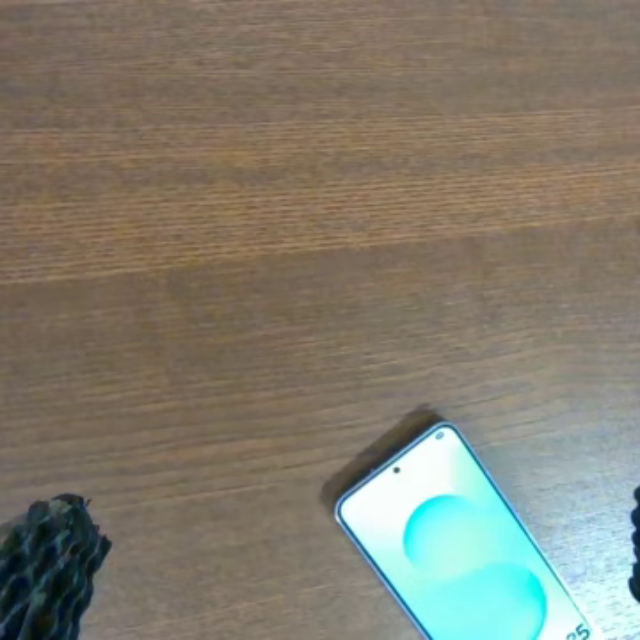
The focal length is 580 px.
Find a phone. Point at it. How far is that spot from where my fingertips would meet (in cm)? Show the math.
Where the fingertips would meet: at (365, 525), depth ≈ 9.5 cm
Phone: at (431, 523), depth ≈ 27.2 cm
Forward = object depth - fingertip depth = 27.2 - 9.5 = 17.7 cm
Right of the fingertips ≈ 2.9 cm
Down from the fingertips ≈ 6.2 cm
Straight-line distance = √(forward² + right² + down²) = √(17.7² + 2.9² + 6.2²) = 19.0 cm
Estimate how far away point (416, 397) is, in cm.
27.9
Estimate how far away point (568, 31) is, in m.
0.294
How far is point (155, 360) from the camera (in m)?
0.254
